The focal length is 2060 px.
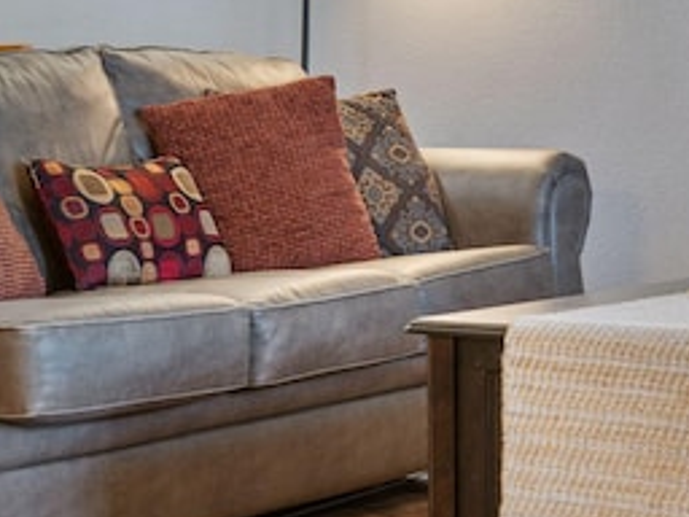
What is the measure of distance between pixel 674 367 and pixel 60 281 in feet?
5.28

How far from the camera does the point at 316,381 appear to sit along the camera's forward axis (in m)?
3.73

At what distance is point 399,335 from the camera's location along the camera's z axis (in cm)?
389

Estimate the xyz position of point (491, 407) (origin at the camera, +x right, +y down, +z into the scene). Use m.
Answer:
(0.19, 0.20, 2.73)

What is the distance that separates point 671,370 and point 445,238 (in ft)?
6.19

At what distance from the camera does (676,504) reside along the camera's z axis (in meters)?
2.55

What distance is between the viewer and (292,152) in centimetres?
421

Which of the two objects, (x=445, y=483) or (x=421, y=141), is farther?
(x=421, y=141)

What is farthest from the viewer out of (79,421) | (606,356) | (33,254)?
(33,254)

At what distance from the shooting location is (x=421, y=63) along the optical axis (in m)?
5.20

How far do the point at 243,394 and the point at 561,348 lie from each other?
1.04 metres

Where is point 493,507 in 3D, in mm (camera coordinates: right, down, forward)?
(194, 324, 2727)

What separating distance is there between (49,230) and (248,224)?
43 cm

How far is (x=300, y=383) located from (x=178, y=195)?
0.54 metres

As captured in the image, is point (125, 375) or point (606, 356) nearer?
point (606, 356)

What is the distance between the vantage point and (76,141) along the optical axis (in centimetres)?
407

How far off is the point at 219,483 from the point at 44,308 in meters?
0.51

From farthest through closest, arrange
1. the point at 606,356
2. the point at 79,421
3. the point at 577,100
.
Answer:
the point at 577,100 > the point at 79,421 > the point at 606,356

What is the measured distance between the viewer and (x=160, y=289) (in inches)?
143

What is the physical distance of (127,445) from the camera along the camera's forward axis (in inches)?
131

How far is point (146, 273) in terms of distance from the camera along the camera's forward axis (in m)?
3.86

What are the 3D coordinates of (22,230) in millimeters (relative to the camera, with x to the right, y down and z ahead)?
(-600, -52, 3825)

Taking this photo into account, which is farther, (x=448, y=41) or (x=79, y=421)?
(x=448, y=41)
